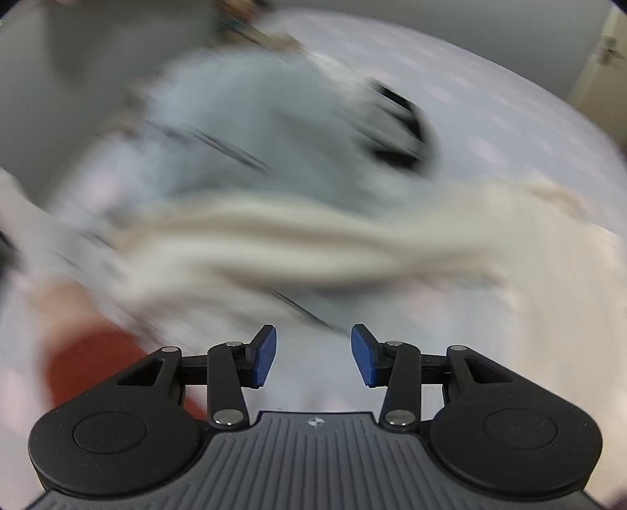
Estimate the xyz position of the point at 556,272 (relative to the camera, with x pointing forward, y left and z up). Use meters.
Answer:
(0.322, -0.355, -0.017)

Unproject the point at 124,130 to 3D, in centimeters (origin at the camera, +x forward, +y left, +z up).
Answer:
(37.0, 31.5, 21.5)

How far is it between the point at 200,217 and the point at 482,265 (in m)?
0.318

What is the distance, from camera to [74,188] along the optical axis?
1.038 ft

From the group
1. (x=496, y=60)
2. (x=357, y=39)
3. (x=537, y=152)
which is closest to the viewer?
(x=537, y=152)

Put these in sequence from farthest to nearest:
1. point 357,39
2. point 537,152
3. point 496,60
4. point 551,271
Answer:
point 496,60
point 357,39
point 537,152
point 551,271

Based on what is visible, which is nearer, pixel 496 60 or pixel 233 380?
pixel 233 380

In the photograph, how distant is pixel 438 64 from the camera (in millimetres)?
645

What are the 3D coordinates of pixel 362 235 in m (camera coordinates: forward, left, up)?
(0.253, -0.041, 0.023)

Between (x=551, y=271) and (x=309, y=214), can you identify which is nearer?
(x=309, y=214)

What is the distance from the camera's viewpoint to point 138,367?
0.256 feet

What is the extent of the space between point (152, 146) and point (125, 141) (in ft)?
0.688

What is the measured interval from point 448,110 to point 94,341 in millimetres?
665

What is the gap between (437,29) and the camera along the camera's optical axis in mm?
1260

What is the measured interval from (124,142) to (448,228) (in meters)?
0.490

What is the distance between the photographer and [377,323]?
0.270m

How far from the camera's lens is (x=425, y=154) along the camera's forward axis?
1.333 feet

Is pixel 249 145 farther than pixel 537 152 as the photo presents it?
No

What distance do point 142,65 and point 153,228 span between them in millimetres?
1289

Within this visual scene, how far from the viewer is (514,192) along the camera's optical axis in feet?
1.305

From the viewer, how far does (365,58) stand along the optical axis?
575 mm

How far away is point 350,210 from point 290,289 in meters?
0.112

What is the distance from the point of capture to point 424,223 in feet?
1.104
